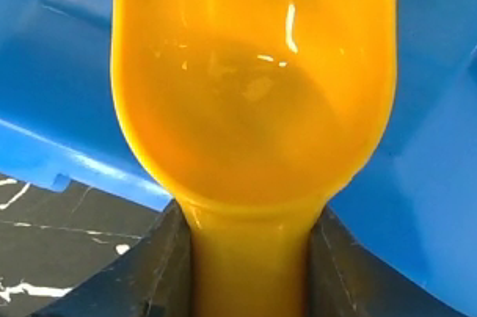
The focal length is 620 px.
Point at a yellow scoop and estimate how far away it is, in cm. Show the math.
Pixel: (253, 22)
Edge pixels: (120, 117), (386, 117)
Span in the image = 386 − 120 = 266 px
True span ≈ 5.2 cm
Distance = focal length × true span ÷ span in the image = 620 × 5.2 ÷ 266 = 12.1 cm
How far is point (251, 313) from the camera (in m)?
0.114
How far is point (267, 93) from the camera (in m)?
0.117
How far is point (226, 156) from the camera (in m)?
0.116
